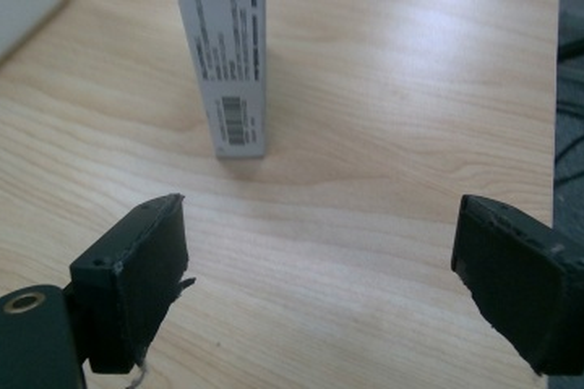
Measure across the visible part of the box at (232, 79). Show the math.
Physical size: about 2.8 cm
Endpoints: (197, 79), (265, 79)
Size in the image = 265 - 197 = 68 px
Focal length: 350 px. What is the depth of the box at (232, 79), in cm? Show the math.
Distance from the camera = focal length * physical size / size in the image = 350 * 2.8 / 68 = 14.4 cm
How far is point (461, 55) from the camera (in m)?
0.240
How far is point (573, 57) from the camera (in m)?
1.125
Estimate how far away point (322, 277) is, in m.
0.169
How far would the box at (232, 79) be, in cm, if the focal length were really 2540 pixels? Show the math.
Distance from the camera = focal length * physical size / size in the image = 2540 * 2.8 / 68 = 104.6 cm
